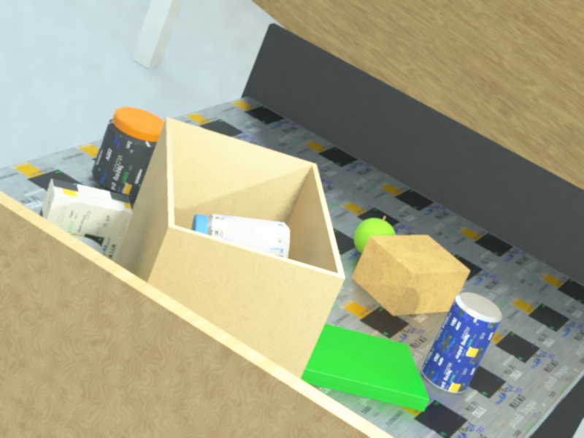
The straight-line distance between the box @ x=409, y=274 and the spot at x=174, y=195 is 0.38m.
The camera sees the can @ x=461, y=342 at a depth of 1.85m.
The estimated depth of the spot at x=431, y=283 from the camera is 2.04m.
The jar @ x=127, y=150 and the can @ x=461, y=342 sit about 0.54m from each other.
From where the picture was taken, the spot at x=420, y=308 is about 2.05m away.
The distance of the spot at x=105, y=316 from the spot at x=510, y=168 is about 1.21m.
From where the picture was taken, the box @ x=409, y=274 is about 2.00m away.
